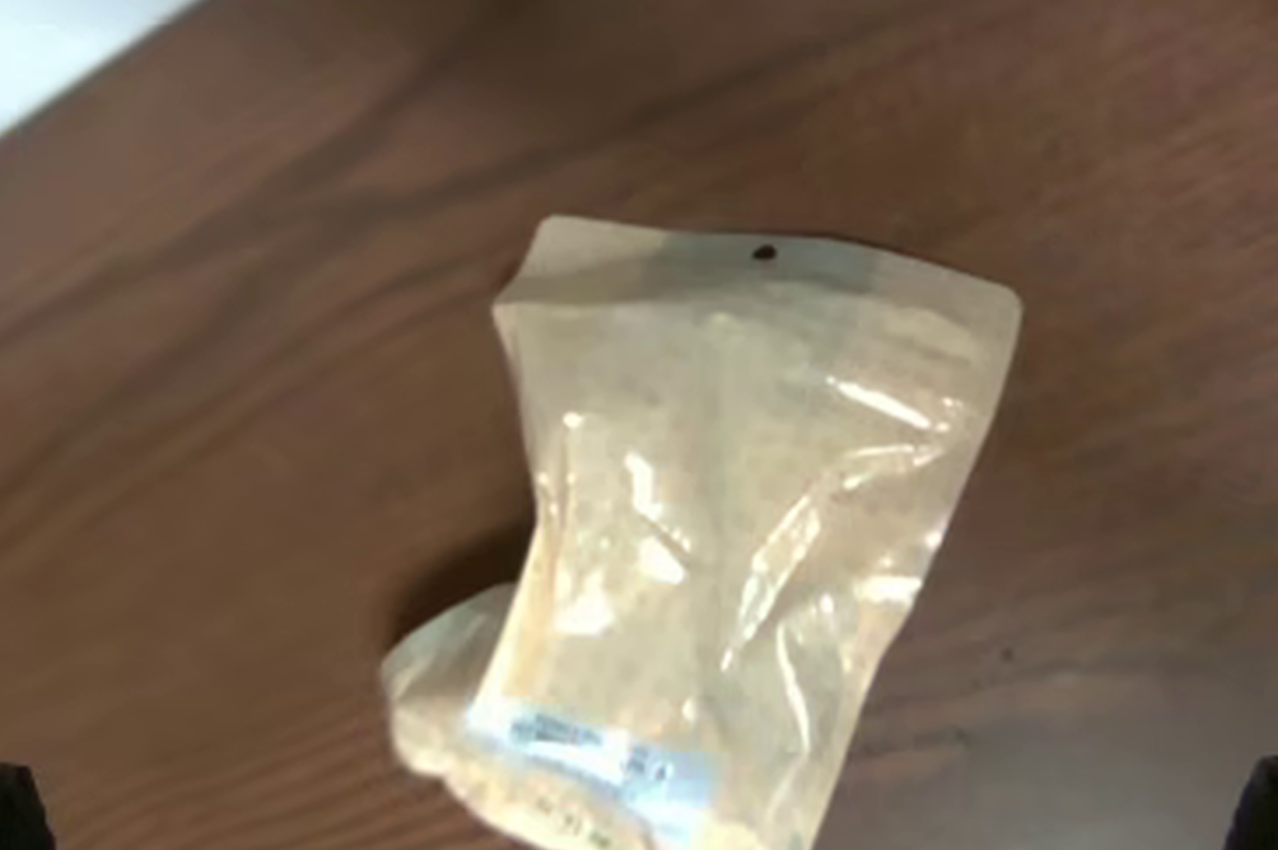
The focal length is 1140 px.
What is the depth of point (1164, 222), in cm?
32.4
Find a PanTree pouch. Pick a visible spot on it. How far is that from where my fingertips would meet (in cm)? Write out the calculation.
Where the fingertips would meet: pixel (574, 833), depth ≈ 9.5 cm
PanTree pouch: pixel (761, 376), depth ≈ 31.5 cm
Ahead = object depth − fingertip depth = 31.5 − 9.5 = 22.0 cm
Right of the fingertips ≈ 4.9 cm
Down from the fingertips ≈ -4.9 cm
Straight-line distance = √(ahead² + right² + down²) = √(22.0² + 4.9² + (-4.9)²) = 23.1 cm
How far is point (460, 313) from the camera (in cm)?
39.5
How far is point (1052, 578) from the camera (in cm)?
33.1
